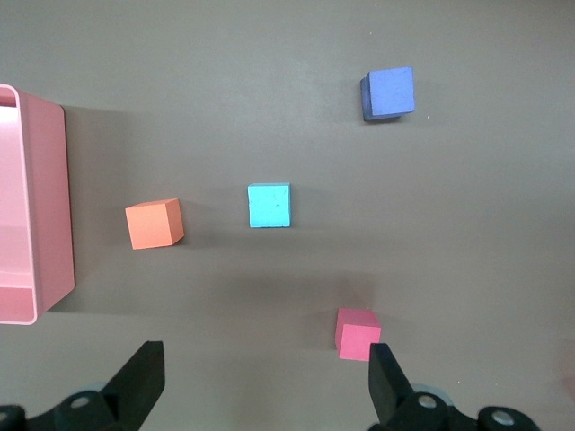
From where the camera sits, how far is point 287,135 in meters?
0.54

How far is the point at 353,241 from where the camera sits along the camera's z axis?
56.8cm

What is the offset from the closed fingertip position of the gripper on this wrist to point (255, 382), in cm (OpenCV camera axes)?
(-5.1, 22.8, 45.1)

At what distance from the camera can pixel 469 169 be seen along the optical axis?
54.7 centimetres

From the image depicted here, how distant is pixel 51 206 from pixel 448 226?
61.2cm

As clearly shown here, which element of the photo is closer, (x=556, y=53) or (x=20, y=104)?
(x=20, y=104)

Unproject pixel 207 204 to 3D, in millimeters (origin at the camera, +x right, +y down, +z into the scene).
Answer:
(-133, -24, 558)

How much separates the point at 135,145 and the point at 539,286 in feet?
2.30

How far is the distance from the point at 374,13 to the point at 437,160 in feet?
0.78

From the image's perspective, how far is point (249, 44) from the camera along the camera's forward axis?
515 millimetres

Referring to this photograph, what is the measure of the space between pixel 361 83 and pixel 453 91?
0.466 feet

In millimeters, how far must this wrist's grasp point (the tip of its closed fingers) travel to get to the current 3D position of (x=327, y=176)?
412

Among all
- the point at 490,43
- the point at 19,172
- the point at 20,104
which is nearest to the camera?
the point at 20,104

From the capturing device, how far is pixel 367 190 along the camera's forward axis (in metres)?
0.55

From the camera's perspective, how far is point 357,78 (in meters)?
0.52

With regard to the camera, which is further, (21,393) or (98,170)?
(21,393)

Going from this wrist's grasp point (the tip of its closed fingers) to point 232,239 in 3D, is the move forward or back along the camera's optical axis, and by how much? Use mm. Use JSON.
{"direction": "forward", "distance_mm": 404}

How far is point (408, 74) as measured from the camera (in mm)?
465

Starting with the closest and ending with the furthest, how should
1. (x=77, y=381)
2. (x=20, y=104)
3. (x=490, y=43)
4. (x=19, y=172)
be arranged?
1. (x=20, y=104)
2. (x=490, y=43)
3. (x=19, y=172)
4. (x=77, y=381)

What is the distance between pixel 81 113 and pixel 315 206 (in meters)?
0.39

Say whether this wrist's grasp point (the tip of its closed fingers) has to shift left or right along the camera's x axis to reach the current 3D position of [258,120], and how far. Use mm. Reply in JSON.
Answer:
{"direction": "left", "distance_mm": 39}

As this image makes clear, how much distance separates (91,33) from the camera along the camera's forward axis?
513 mm

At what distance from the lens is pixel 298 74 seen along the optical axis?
20.57 inches

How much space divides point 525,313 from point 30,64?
89.0cm

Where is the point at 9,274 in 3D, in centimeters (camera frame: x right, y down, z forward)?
(-47.0, 9.2, 57.7)

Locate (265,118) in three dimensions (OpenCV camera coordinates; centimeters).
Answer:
(-3.8, -15.4, 53.4)
